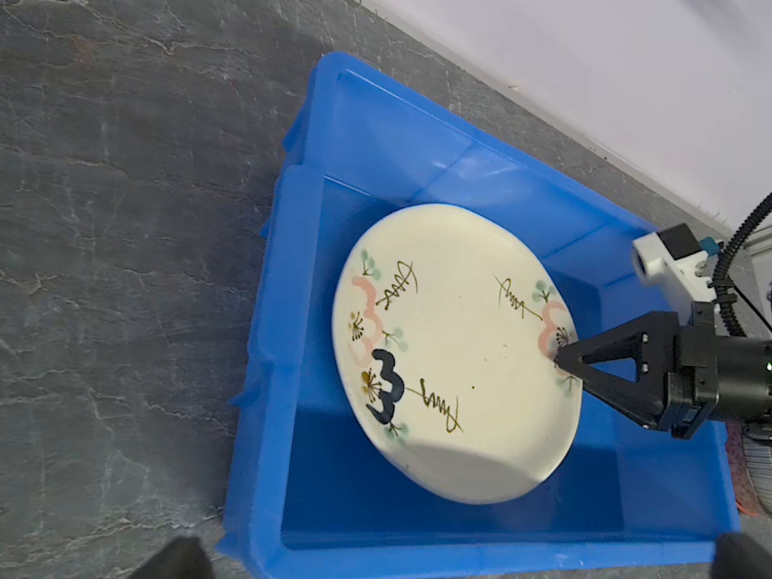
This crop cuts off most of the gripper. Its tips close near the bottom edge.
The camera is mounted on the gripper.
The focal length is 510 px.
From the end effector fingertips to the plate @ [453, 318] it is 28 centimeters.
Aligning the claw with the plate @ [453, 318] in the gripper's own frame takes 1 centimeter right and 11 centimeters down.
